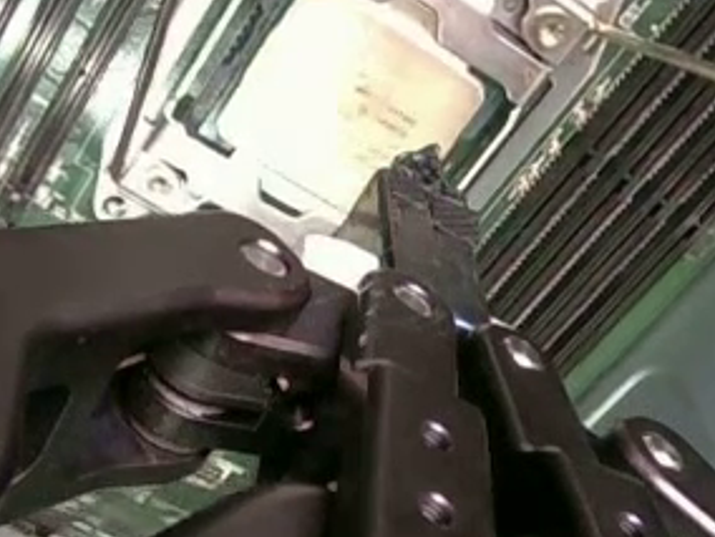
the spot at pixel (147, 66) vs the spot at pixel (51, 346) nearer camera = spot at pixel (51, 346)
the spot at pixel (313, 129) z distance from camera (inches) = 8
deeper of the spot at pixel (580, 381) and the spot at pixel (467, 437) = spot at pixel (580, 381)
the spot at pixel (467, 437) to the spot at pixel (580, 381) straight line (inches) = 6
the spot at pixel (169, 376) depth (inches) = 4
